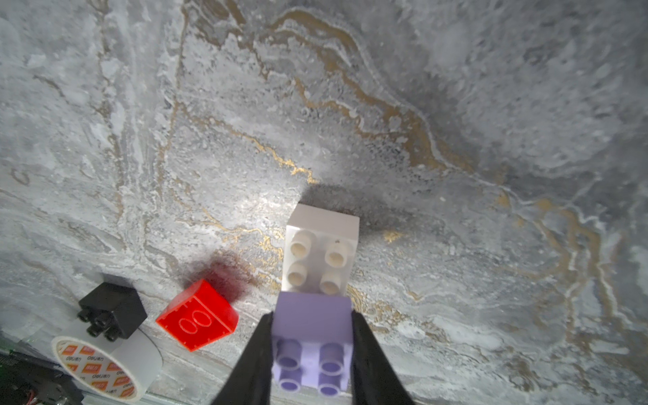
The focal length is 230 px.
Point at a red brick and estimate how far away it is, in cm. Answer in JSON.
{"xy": [198, 317], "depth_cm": 13.9}
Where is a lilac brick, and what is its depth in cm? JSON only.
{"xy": [312, 326], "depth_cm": 8.5}
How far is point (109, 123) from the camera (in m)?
0.118
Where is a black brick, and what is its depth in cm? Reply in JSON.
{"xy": [112, 311], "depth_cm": 16.2}
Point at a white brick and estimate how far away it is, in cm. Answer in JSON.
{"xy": [321, 252], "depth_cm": 10.0}
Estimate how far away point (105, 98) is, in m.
0.113
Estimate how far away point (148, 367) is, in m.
0.203
